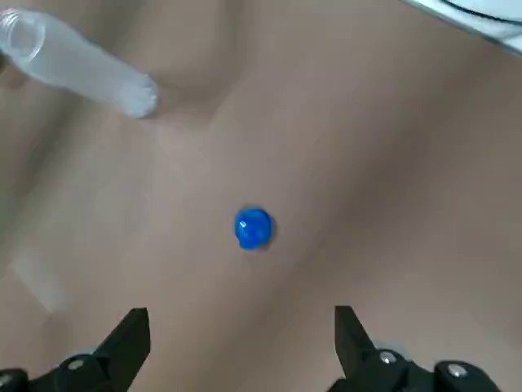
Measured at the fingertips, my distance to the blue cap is 0.340m.
